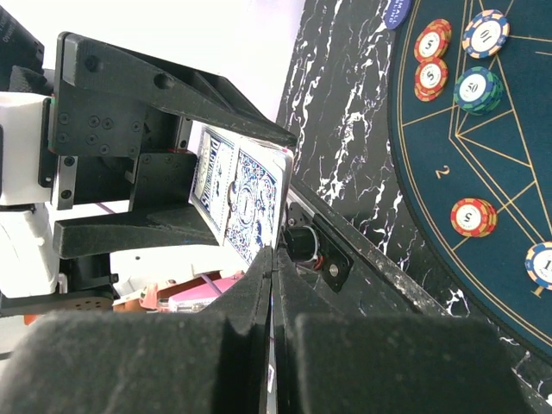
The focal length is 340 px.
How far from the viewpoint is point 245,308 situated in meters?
0.081

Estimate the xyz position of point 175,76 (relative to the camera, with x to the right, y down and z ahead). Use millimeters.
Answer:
(-62, -82, 206)

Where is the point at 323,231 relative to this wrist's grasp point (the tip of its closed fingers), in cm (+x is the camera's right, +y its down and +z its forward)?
(8.3, 1.7, 44.4)

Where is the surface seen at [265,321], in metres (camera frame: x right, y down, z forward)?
(-0.002, 0.024, 0.073)

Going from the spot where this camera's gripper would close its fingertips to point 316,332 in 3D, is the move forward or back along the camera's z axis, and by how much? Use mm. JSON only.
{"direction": "back", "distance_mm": 116}

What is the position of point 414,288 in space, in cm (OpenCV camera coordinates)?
(18.1, 10.2, 44.2)

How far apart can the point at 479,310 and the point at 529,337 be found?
47mm

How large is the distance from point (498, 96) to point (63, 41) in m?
0.363

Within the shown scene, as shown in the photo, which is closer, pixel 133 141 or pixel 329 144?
pixel 133 141

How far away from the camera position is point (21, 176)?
178 mm

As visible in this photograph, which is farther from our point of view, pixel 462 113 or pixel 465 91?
pixel 462 113

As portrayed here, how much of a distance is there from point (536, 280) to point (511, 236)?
0.048 meters

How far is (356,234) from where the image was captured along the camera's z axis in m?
0.523

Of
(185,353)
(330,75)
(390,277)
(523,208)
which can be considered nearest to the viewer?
(185,353)

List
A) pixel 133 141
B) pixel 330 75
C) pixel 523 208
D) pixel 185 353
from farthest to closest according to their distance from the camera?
pixel 330 75
pixel 523 208
pixel 133 141
pixel 185 353

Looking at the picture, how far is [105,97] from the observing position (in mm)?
182

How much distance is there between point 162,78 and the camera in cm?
17.7

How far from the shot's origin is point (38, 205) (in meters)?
0.303

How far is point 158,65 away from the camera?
0.632 feet

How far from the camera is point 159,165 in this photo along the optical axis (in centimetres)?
22.8

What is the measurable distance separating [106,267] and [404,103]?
457 millimetres

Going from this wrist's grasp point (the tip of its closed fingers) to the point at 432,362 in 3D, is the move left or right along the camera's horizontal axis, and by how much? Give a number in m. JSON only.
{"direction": "right", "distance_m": 0.016}

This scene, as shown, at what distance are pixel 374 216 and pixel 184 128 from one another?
0.331 meters

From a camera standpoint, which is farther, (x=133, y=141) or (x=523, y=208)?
(x=523, y=208)

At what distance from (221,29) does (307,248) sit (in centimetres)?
45.1

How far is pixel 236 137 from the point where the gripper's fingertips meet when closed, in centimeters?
7.2

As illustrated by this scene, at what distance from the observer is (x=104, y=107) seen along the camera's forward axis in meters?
0.184
